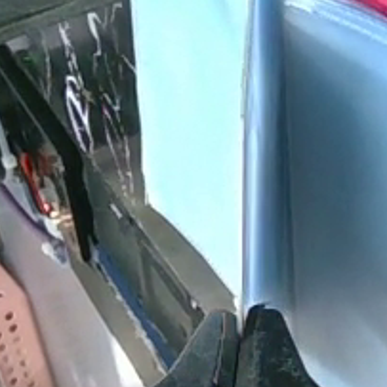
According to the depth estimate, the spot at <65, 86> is 14 inches from the camera.
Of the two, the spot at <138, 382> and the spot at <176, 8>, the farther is the spot at <138, 382>.
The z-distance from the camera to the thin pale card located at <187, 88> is 7 inches.
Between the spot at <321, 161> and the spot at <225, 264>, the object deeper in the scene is the spot at <225, 264>.
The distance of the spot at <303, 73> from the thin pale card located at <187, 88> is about 2 inches.
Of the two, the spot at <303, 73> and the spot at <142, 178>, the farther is the spot at <142, 178>.
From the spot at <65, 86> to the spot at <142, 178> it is 3 inches.
